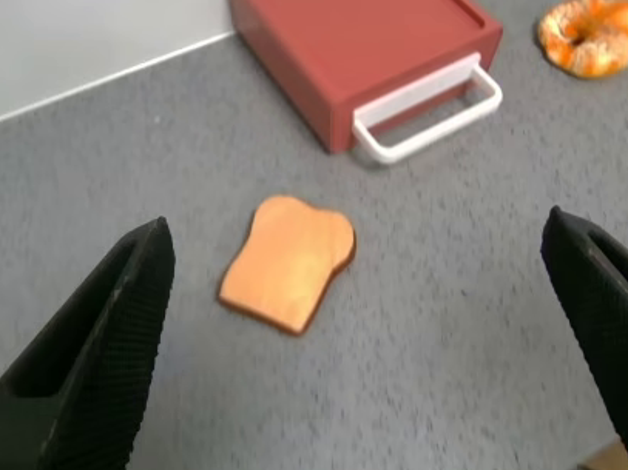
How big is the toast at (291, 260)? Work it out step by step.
Real size ≈ 11.1 cm
Edges: (262, 319), (317, 208)
Size in pixels = √((317 − 262)² + (319 − 208)²) = 124 px
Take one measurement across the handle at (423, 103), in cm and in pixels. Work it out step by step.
Real size ≈ 6.0 cm
Edges: (413, 82), (440, 137)
Size in pixels = √((440 − 413)² + (137 − 82)²) = 61 px
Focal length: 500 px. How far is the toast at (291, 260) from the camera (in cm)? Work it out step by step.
Distance = focal length × real size / size in pixels = 500 × 11.1 / 124 = 44.8 cm
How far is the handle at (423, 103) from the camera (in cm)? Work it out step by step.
Distance = focal length × real size / size in pixels = 500 × 6.0 / 61 = 49.2 cm
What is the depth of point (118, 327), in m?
0.087
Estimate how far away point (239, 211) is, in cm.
47.8
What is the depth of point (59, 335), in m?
0.082
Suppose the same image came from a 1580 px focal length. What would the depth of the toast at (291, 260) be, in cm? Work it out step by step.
Distance = focal length × real size / size in pixels = 1580 × 11.1 / 124 = 141.4 cm
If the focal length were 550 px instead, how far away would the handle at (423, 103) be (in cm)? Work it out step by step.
Distance = focal length × real size / size in pixels = 550 × 6.0 / 61 = 54.1 cm
